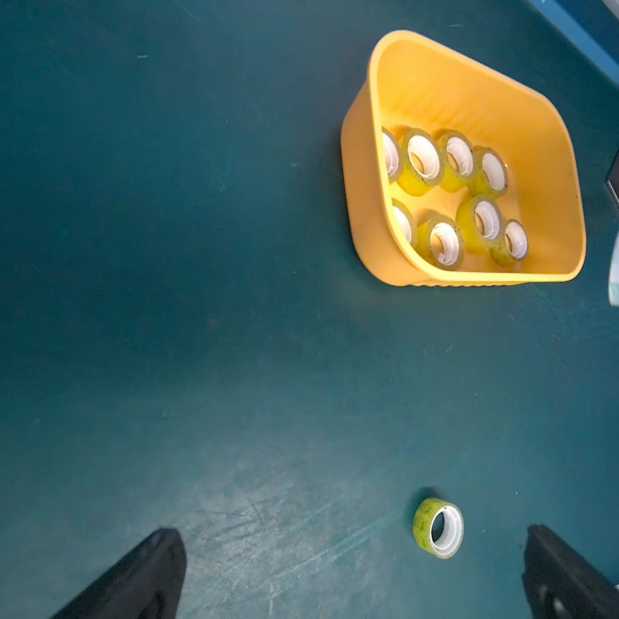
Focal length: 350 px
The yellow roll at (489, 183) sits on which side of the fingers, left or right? right
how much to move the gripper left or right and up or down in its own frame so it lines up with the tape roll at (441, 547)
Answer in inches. right: 2.7 inches / down: 7.0 inches
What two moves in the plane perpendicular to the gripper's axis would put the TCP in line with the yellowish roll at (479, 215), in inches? right: 4.8 inches / up: 1.1 inches
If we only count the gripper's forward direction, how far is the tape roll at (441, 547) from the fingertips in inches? 4.3 inches
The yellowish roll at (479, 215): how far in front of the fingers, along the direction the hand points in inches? 11.2 inches
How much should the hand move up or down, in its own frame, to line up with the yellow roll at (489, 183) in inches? up: 2.1 inches
